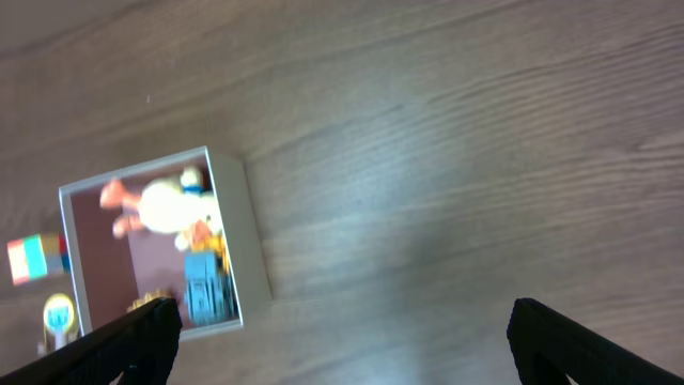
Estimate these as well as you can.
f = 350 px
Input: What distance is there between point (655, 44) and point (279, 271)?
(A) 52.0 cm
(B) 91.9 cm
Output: (A) 52.0 cm
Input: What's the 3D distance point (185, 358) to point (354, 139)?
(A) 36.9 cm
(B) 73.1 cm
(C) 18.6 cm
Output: (A) 36.9 cm
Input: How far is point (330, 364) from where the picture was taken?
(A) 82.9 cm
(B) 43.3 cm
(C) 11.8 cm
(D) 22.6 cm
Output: (B) 43.3 cm
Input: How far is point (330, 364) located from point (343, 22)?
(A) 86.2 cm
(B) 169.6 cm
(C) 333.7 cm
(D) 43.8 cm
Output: (D) 43.8 cm
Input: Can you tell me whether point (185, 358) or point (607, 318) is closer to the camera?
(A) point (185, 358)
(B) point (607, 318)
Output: (B) point (607, 318)
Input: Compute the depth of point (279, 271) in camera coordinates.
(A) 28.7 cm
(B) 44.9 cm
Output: (B) 44.9 cm
